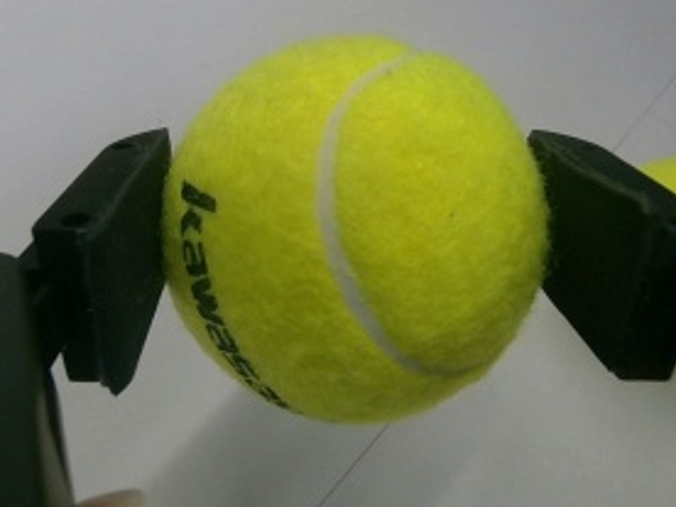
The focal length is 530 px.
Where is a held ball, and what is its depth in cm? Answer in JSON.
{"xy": [358, 224], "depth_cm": 7.5}
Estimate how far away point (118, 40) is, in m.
0.25
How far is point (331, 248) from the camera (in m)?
0.08
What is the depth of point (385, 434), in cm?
16.8
